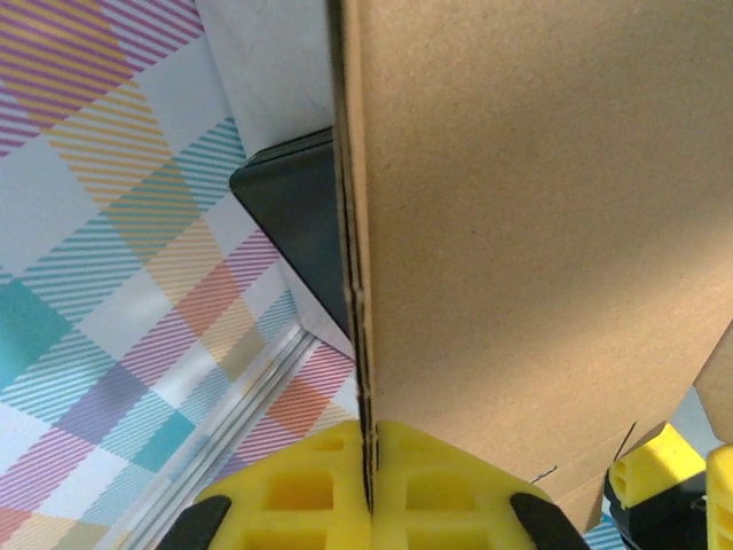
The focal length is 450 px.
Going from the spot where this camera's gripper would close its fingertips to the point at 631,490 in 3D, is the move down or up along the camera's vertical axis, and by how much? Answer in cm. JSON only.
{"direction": "down", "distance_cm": 9.5}

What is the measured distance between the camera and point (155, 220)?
0.47 metres

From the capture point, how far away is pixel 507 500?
6.2 centimetres

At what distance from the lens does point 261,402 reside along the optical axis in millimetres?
839

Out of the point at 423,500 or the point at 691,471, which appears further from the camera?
the point at 691,471

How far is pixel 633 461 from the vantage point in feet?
0.89

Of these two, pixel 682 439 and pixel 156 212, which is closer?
pixel 682 439

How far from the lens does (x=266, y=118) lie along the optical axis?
0.45 metres

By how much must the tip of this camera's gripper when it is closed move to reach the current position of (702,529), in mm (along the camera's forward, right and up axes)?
(168, 198, -113)

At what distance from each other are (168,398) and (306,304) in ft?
0.83

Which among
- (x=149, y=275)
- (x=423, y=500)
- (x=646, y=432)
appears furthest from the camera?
(x=149, y=275)

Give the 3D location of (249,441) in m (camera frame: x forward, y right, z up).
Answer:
(0.814, -0.203, -0.300)

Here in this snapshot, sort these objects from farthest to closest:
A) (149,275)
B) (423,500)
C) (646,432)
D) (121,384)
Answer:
(121,384) → (149,275) → (646,432) → (423,500)

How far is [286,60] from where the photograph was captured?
37.0cm

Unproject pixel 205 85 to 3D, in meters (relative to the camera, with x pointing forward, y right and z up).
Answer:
(0.441, -0.153, 0.188)

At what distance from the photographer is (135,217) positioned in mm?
445

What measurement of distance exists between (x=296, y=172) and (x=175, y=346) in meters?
0.35

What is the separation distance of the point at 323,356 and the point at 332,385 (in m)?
0.06

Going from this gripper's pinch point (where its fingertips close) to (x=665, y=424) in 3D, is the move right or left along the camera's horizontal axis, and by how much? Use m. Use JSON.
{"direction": "right", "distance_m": 0.186}

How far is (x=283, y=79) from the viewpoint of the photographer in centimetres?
39.0

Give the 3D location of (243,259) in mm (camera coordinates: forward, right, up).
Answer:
(632, -165, 24)

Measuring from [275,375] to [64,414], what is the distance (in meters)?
0.41

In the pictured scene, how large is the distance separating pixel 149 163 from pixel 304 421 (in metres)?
0.56

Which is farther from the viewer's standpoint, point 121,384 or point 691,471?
point 121,384

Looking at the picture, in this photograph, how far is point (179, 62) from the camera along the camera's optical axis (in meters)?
0.41

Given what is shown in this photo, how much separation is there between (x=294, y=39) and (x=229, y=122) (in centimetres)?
16.8

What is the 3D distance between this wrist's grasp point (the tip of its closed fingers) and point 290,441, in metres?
0.78
